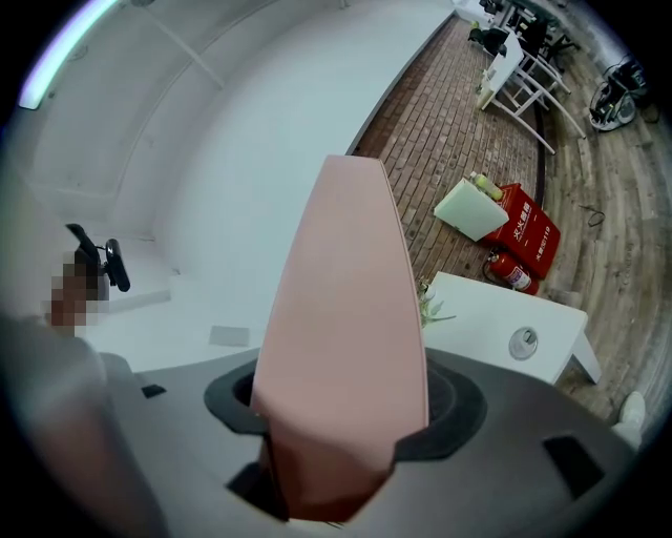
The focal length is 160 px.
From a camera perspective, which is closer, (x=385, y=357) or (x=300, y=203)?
(x=385, y=357)

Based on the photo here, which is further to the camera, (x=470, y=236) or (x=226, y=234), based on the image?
(x=226, y=234)

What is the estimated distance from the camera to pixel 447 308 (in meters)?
0.478

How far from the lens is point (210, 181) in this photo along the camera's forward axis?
0.892 m

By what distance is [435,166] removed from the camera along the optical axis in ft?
2.626

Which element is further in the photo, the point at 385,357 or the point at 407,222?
the point at 407,222

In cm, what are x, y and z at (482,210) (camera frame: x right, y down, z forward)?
(68.6, -27.4, 59.1)

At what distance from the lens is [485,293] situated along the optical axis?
0.341 metres

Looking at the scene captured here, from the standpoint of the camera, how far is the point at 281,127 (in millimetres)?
802

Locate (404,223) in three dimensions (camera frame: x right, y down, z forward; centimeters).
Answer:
(37.2, -25.4, 85.9)

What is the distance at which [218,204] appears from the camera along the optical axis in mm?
886

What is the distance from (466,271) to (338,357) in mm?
1072

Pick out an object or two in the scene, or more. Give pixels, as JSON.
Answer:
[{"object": "fire extinguisher", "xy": [509, 276]}, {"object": "red box", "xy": [529, 231]}, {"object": "pink folder", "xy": [341, 314]}]

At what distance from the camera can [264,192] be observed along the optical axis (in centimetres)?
83.5

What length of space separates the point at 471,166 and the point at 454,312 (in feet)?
3.252

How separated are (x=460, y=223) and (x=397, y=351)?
0.934 metres

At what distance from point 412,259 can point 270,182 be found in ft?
3.073

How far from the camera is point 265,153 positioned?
2.708 feet
